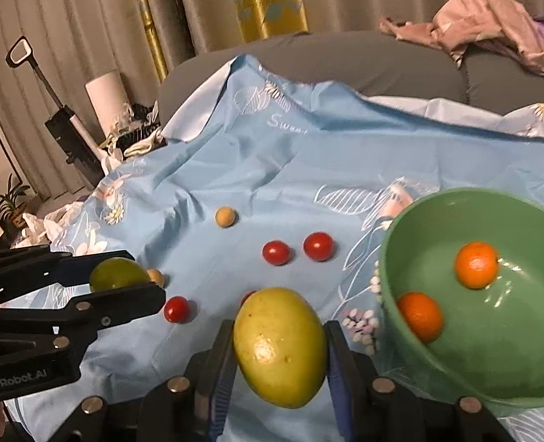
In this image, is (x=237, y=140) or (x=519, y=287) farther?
(x=237, y=140)

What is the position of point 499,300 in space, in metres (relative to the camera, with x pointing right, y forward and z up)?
(0.215, 0.210, -0.069)

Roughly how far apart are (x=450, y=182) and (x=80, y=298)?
0.425 metres

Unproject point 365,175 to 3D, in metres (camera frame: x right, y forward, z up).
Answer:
(0.135, 0.411, 0.068)

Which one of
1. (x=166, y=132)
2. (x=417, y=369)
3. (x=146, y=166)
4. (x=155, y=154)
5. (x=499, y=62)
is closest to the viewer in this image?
(x=417, y=369)

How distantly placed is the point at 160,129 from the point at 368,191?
674mm

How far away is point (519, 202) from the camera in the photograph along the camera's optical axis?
0.207 metres

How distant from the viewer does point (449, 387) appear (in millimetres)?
123

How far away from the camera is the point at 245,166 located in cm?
44.9

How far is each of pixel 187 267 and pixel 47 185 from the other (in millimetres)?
2310

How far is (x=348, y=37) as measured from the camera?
1.826ft

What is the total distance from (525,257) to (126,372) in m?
0.414

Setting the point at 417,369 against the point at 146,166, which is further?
the point at 146,166

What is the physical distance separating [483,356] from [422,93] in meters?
0.495

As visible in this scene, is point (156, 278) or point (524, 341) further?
point (156, 278)

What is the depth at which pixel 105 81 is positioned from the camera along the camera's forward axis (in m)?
1.020

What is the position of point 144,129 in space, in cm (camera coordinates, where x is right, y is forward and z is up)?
(-36.6, 77.1, 27.2)

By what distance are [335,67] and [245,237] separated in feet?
1.360

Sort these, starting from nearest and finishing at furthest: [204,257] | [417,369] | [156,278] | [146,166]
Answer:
[417,369] < [156,278] < [204,257] < [146,166]

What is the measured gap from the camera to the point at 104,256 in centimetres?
16.5

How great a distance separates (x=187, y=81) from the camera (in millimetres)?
695

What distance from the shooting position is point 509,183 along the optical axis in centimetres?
30.7

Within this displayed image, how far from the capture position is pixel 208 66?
67.3 centimetres
